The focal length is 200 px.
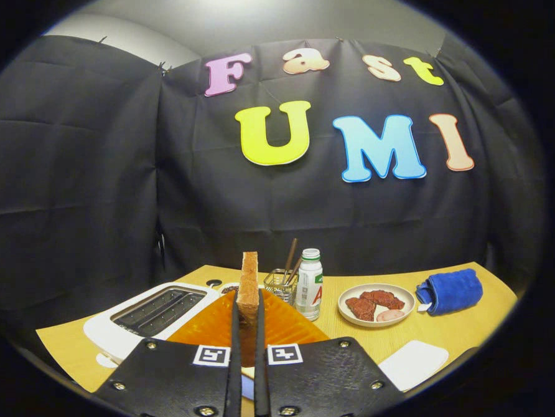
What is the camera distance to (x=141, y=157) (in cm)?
79.5

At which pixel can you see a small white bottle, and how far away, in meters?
[310,284], 0.379 meters

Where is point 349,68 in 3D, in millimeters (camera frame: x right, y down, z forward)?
(380, -753, 670)

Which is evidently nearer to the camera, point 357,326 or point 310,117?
point 357,326

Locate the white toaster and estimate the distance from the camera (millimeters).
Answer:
[151, 318], 185 millimeters

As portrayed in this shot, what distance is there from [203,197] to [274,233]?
355 millimetres

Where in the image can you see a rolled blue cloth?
(451, 292)

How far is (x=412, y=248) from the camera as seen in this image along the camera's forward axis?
0.654 metres

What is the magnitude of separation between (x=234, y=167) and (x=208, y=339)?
800mm

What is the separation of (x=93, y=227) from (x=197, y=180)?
538mm

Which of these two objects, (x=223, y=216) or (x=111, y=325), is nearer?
(x=111, y=325)

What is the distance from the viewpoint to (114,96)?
1.835 feet

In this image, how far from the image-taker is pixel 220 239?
2.720 feet

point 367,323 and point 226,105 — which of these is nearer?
point 367,323

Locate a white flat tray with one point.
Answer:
(415, 364)

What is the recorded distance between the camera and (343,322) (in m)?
0.376

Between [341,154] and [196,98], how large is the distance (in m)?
0.808

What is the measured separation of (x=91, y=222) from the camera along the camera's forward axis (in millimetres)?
535

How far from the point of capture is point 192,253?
0.868 m

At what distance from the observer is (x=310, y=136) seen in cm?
74.7

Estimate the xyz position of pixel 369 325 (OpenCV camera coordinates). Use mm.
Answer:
(215, 290, 329)

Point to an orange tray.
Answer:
(291, 325)
